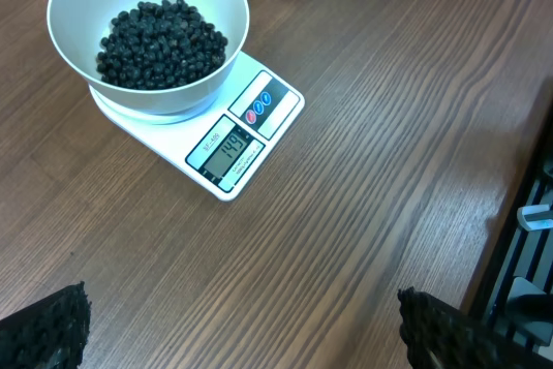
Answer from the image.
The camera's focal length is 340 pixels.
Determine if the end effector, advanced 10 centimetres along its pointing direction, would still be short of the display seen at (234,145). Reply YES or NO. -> YES
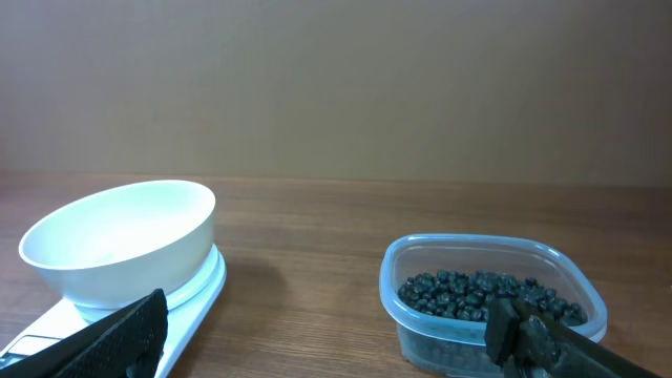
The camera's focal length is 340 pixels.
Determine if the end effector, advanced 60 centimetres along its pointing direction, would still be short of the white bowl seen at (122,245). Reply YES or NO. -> NO
